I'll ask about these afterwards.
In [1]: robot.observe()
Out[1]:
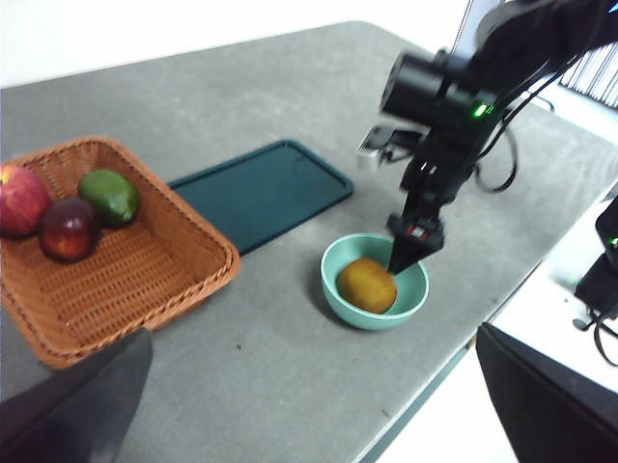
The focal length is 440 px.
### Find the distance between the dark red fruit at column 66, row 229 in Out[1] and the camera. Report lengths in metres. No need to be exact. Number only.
0.45

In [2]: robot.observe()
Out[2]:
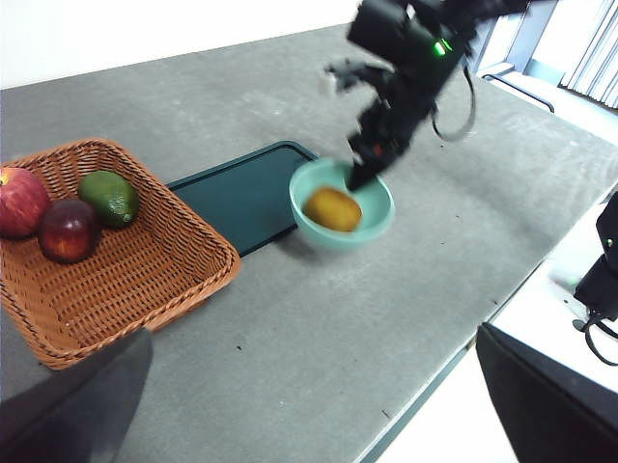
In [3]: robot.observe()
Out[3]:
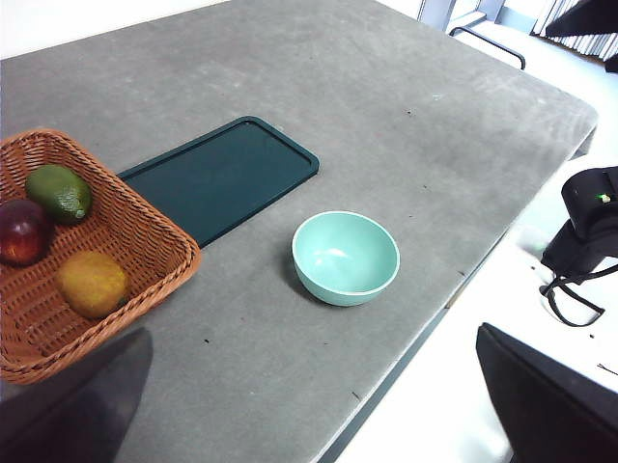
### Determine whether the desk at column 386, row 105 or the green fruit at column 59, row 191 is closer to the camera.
green fruit

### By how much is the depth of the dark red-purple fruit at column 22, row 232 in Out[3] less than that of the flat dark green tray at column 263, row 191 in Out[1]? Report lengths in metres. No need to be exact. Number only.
0.20

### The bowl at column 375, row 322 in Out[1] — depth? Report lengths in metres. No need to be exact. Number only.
0.46

